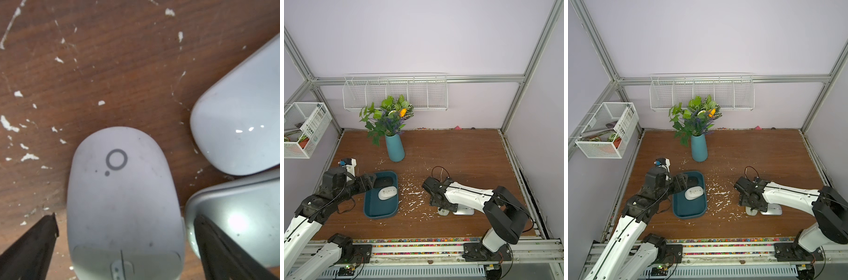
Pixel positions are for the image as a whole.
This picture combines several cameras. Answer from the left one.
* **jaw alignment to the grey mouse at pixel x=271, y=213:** Right by 8.8 centimetres, then up by 0.8 centimetres.
